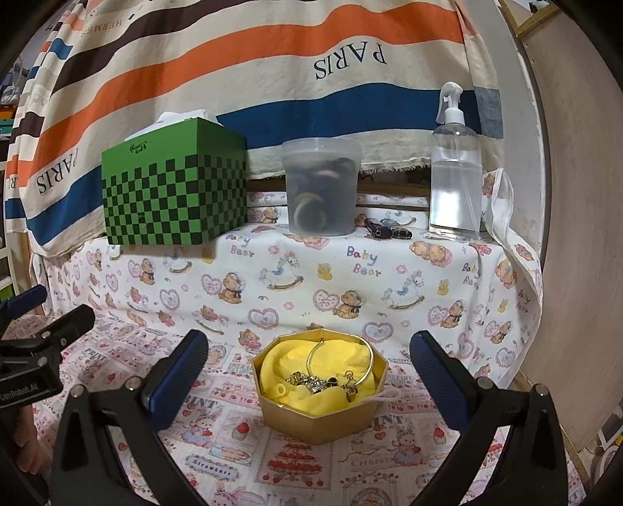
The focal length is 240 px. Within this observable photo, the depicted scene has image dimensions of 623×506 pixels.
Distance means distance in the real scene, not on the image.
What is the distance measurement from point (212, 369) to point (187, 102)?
1.261ft

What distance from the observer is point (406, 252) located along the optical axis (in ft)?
0.733

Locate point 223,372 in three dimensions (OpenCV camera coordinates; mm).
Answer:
(-96, 122, 233)

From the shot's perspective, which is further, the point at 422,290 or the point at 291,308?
the point at 291,308

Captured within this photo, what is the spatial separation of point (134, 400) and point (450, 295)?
27.9 centimetres

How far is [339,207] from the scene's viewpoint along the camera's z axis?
246mm

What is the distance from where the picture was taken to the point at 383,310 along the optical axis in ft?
0.793

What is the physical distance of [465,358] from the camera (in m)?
0.224

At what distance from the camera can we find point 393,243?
0.752ft

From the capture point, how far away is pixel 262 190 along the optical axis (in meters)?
0.340

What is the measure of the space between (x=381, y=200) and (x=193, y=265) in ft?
0.863

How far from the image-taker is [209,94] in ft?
0.883

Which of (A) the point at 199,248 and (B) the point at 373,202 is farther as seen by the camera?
(B) the point at 373,202

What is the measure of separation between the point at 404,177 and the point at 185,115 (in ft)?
1.137

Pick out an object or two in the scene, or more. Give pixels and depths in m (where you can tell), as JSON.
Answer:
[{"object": "clear spray bottle", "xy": [456, 171]}, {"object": "translucent tub", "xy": [321, 187], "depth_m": 0.237}, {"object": "gold octagonal box", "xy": [319, 422], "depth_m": 0.143}, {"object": "green checkered tissue box", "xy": [175, 189], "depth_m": 0.207}, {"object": "wooden panel", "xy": [576, 234]}, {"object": "gold bangle", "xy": [341, 360]}]

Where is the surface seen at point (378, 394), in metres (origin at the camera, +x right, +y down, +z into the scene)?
(0.051, 0.098, 0.153)

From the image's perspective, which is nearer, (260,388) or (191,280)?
(260,388)

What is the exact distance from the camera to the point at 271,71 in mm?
252
